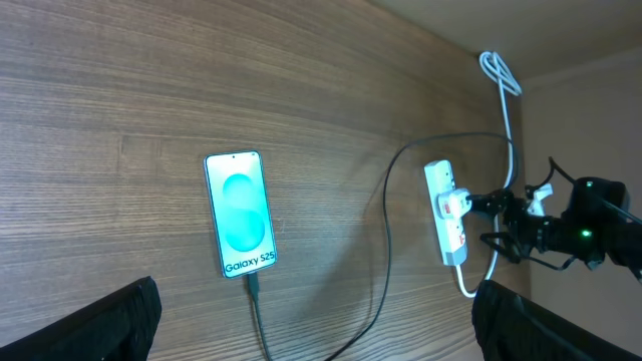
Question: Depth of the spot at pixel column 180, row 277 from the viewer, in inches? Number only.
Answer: 13.7

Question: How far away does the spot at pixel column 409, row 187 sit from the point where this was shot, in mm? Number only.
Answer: 582

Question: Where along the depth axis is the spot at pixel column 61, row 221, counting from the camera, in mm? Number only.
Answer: 292

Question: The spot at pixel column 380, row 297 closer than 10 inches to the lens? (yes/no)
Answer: no

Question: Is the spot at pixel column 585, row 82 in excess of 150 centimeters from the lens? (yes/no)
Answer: no

